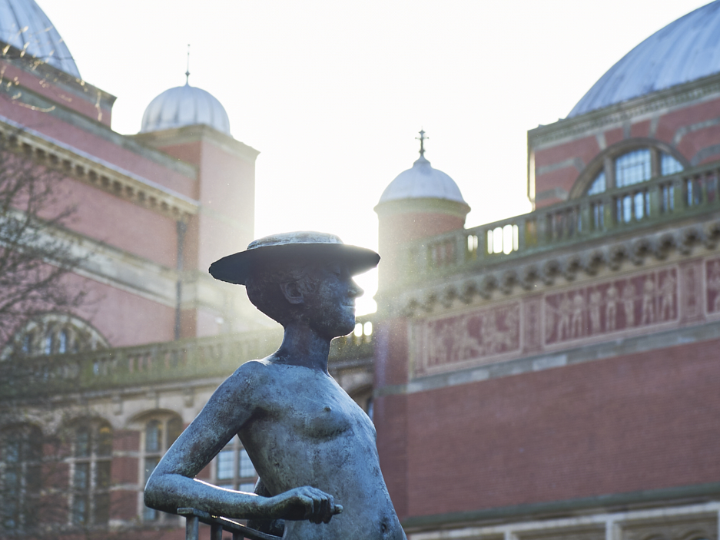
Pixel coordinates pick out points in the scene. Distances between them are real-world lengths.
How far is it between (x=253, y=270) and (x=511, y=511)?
19477mm

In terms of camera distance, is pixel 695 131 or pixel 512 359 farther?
pixel 695 131

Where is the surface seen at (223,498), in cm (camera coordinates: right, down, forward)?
(-38, 64, 447)

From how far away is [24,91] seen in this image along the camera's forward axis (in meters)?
33.4

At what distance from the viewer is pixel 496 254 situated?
24977mm

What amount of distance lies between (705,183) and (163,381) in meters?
12.1

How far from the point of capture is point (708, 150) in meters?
28.7

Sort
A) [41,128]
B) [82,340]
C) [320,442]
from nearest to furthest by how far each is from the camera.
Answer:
[320,442] < [82,340] < [41,128]

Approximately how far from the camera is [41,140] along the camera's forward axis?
33966mm

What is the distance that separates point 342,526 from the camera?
4585 millimetres

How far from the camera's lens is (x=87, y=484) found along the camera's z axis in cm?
2712

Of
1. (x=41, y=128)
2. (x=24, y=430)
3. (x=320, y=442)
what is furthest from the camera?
(x=41, y=128)

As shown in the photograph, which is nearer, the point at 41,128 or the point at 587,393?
the point at 587,393

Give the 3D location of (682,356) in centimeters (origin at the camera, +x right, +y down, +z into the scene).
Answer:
(452, 122, 2226)

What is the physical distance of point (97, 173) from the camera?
35.9 metres

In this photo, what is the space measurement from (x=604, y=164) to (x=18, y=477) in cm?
1395

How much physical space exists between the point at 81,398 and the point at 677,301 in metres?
9.35

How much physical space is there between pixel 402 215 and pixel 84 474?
861 centimetres

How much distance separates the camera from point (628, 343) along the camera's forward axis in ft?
75.5

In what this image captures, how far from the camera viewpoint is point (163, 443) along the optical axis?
99.7 ft

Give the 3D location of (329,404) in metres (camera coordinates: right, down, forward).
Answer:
(-0.09, 0.40, 4.74)

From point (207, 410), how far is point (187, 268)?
33673 mm

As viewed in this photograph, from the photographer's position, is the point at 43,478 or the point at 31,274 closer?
the point at 43,478
